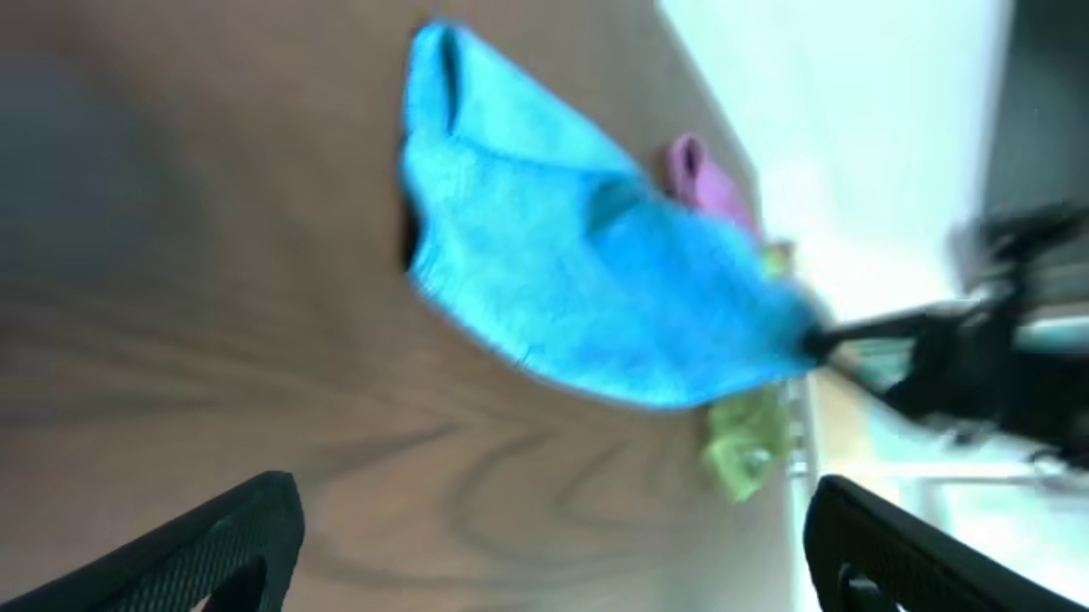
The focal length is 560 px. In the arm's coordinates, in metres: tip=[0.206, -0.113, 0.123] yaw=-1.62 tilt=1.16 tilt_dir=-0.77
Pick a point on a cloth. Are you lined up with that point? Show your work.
Cloth: at (610, 288)
Spot straight below the gripper: (163, 487)
Gap right in the image ~ 0.231 m
Gap up in the image ~ 0.127 m
Image right, in the arm's axes = (cos(yaw), sin(yaw)) = (cos(-1.62), sin(-1.62)) = (-0.049, -0.999)
Image up, in the arm's axes = (-sin(yaw), cos(yaw)) = (0.999, -0.049)
Move = gap right * image right + gap up * image up = 0.231 * (-0.049, -0.999) + 0.127 * (0.999, -0.049) = (0.116, -0.237) m
New position = tip + move = (0.206, -0.113) + (0.116, -0.237) = (0.322, -0.350) m
Distance to move = sqrt(0.116**2 + (-0.237)**2) = 0.264 m
Lined up (within 0.02 m)? 0.264 >= 0.02, so no
